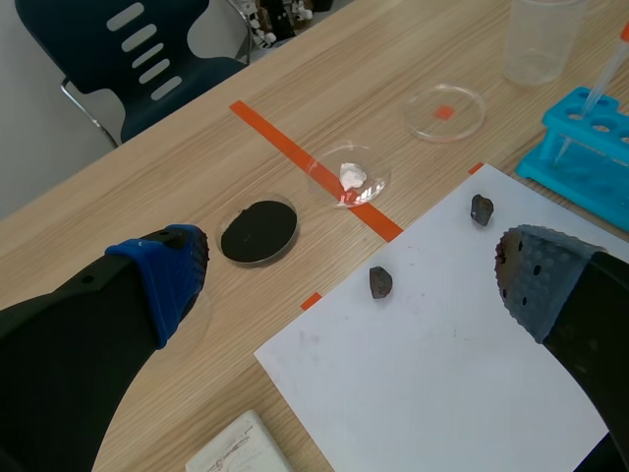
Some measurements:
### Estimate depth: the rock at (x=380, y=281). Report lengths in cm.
The camera is 33.1cm from the rock at (x=380, y=281).

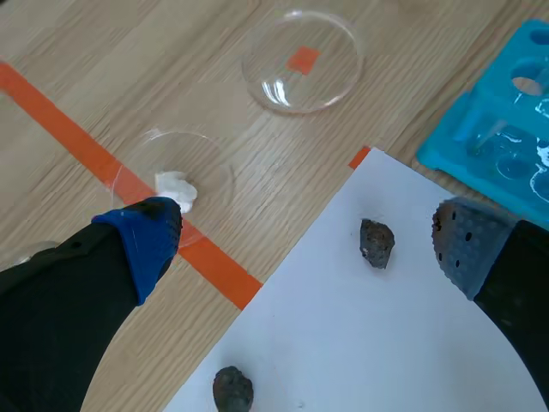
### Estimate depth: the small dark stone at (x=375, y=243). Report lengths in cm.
The camera is 18.7cm from the small dark stone at (x=375, y=243).

